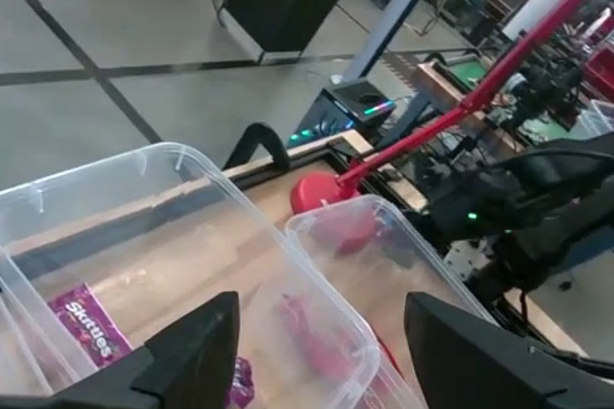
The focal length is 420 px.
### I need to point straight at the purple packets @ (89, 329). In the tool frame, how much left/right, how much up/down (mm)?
Left 195 mm / down 155 mm.

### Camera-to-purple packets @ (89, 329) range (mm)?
386 mm.

